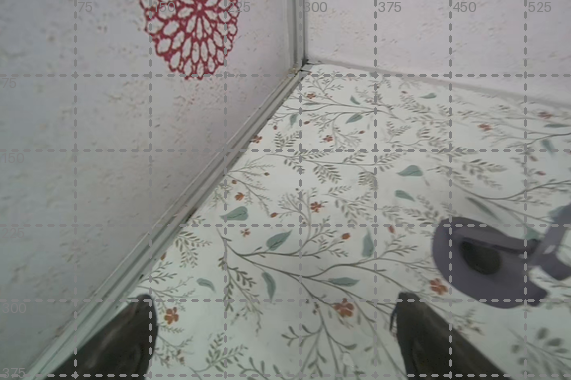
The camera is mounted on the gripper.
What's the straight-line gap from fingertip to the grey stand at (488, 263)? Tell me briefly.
approx 26.4 centimetres

